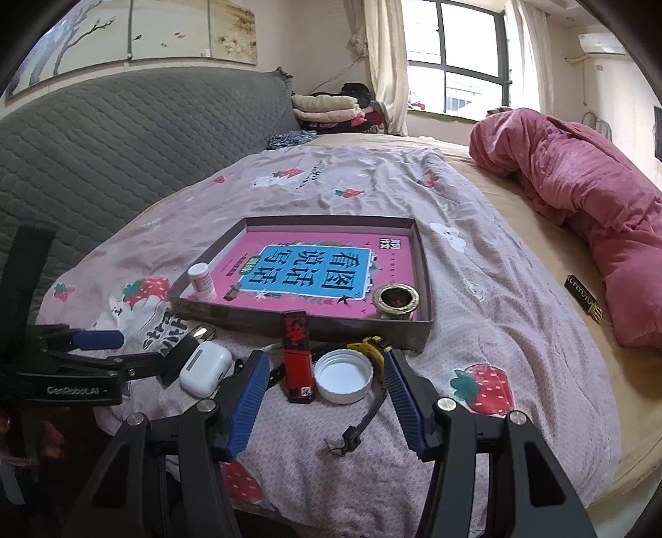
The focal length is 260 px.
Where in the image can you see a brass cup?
(395, 300)

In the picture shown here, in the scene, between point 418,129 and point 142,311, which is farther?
point 418,129

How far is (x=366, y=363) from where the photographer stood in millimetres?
213

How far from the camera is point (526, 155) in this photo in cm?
57.3

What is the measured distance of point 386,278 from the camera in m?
0.314

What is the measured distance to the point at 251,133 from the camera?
1.231m

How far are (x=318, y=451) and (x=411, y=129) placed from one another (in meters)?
3.093

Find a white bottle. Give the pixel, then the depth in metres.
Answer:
[202, 281], 0.278 metres

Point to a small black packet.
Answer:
(584,301)

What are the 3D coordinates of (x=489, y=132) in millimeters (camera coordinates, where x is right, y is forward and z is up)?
(614, 746, 546)

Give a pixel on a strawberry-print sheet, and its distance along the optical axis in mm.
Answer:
(476,289), 295 mm

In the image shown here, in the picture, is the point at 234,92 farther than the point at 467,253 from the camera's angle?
Yes

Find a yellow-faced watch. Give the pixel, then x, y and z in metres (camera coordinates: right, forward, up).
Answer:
(370, 350), at (0.034, 0.212, -0.070)

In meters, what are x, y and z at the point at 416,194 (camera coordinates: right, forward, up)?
(0.215, 0.596, 0.190)

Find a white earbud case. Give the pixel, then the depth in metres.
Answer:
(205, 367), 0.209 metres

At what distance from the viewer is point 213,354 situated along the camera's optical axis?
221 mm

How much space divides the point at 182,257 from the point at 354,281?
305 millimetres

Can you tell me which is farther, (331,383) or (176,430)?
(331,383)

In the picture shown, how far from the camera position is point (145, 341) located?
0.787 ft

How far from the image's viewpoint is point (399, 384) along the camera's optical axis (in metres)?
0.090

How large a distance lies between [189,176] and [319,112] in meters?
1.317

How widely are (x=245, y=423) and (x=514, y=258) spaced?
439 mm

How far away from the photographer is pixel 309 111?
5.710ft
